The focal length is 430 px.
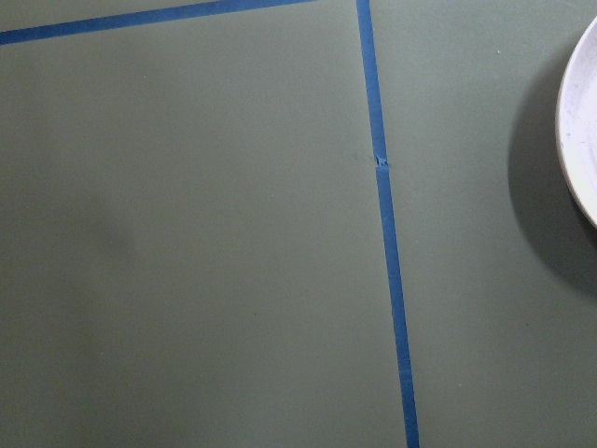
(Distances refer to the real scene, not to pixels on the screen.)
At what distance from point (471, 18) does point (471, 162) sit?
0.359 feet

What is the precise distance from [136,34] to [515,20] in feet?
0.95

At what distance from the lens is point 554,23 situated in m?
0.33

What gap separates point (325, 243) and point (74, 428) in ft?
0.82

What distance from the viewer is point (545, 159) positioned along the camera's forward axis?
0.33 m

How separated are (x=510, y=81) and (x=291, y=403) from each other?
30.1 centimetres

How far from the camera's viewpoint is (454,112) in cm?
33.2

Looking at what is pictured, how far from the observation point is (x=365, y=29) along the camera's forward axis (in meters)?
0.33

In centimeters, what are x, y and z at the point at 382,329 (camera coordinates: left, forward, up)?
(-6.6, 33.9, -8.0)

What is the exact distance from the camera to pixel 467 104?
331 mm

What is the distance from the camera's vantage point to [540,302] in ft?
1.10

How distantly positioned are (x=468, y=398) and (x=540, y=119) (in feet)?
0.73

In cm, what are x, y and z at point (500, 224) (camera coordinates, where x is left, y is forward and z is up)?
(-15.5, 33.4, 0.2)

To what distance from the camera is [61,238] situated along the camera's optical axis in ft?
1.12

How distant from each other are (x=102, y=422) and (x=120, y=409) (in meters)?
0.02

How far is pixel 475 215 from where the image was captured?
33.4cm

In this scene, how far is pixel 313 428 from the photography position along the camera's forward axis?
13.49 inches

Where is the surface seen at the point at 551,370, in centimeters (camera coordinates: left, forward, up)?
(-19.7, 33.7, -11.2)
